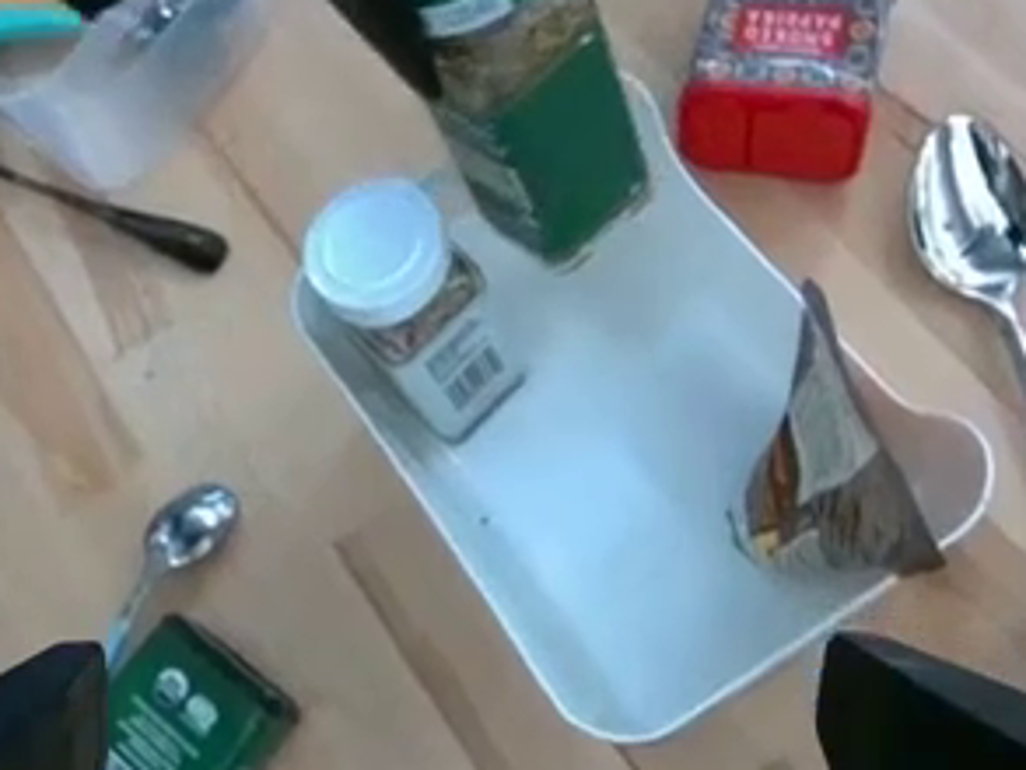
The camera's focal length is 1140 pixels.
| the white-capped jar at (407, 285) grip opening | 1.6 in |
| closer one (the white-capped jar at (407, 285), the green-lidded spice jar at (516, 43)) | The green-lidded spice jar |
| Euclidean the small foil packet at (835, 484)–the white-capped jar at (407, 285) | 5.3 in |
